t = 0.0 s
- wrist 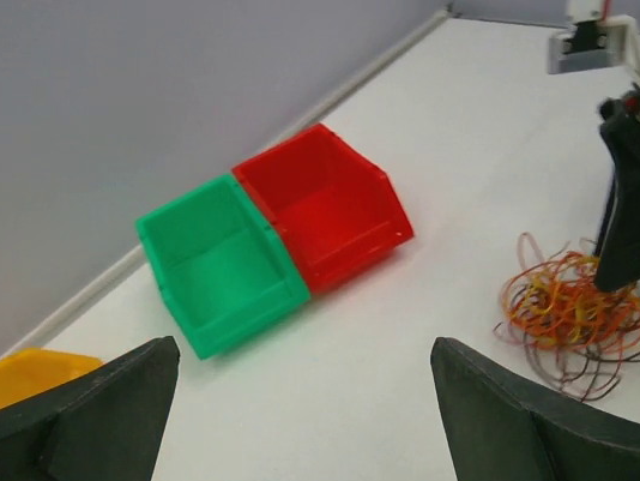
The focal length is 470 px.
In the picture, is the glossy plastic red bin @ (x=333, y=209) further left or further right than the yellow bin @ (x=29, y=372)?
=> Right.
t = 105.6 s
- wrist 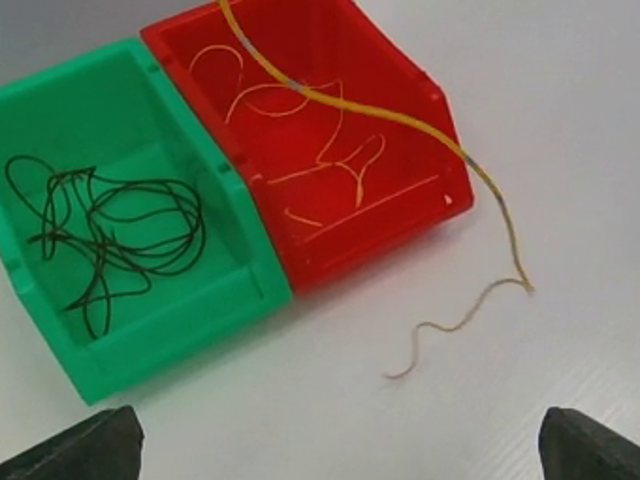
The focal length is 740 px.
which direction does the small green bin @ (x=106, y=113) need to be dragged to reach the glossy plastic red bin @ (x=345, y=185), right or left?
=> Right.
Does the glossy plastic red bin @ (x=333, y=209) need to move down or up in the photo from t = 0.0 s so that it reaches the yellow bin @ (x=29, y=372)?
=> Down.
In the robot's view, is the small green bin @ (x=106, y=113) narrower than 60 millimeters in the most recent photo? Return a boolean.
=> False
